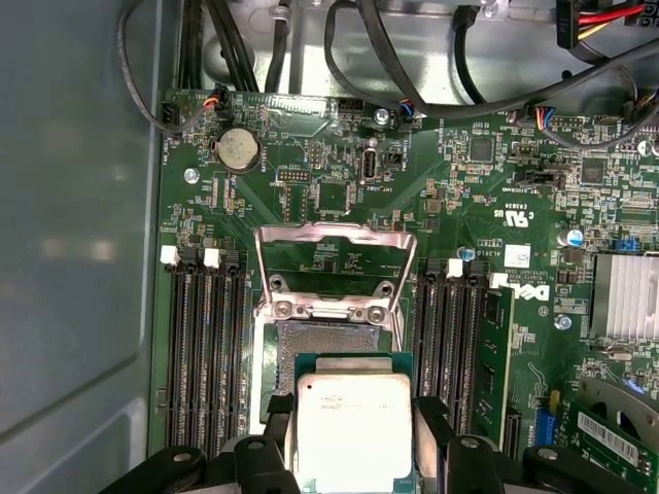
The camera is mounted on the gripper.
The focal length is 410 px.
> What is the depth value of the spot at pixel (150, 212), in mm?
204 mm.
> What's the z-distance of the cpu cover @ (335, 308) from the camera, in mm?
202 mm.
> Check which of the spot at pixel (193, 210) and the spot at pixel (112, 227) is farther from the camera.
The spot at pixel (193, 210).
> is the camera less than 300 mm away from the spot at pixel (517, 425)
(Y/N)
Y.
